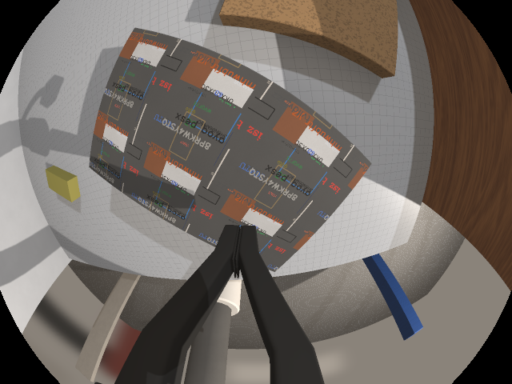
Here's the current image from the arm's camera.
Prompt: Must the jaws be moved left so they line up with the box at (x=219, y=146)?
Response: Yep.

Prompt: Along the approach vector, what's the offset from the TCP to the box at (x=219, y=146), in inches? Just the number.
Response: 0.9

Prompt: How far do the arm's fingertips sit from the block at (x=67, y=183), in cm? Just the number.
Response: 30.0

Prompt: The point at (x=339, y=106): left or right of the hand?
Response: right

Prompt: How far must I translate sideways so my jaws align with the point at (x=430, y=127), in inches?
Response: right: 10.3

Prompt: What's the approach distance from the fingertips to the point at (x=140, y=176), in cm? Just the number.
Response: 2.3

